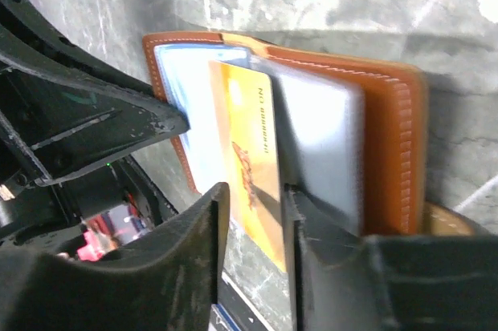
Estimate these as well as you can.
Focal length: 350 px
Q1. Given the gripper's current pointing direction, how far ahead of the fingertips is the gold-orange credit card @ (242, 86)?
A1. 0.9in

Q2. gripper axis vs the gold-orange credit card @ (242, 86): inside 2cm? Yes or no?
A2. No

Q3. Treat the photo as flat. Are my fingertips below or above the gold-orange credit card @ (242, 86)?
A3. Below

